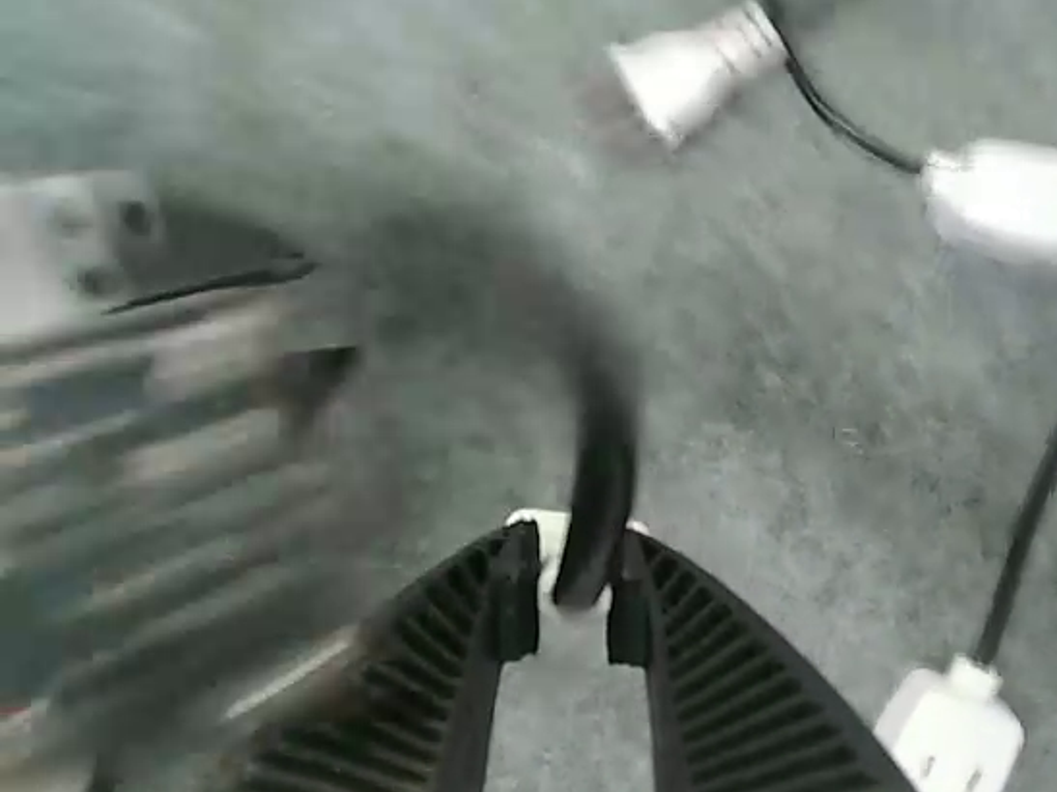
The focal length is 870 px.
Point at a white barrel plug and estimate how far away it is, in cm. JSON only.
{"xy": [694, 66], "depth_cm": 22.9}
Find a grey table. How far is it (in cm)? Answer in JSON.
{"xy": [773, 433], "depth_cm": 23.6}
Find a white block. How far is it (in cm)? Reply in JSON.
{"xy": [1056, 205], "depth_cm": 20.4}
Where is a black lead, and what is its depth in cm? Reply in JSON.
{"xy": [1056, 472], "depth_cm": 23.5}
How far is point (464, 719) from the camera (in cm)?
9.6
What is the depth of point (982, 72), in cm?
23.0
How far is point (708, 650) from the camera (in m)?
0.105
